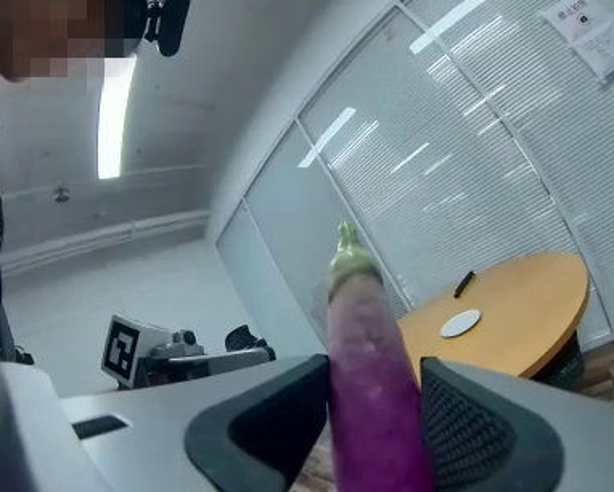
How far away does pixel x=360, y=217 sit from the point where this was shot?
166 centimeters

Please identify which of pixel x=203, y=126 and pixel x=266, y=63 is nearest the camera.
pixel x=266, y=63

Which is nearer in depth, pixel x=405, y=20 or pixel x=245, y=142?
pixel x=405, y=20

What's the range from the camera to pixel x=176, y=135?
298 centimeters

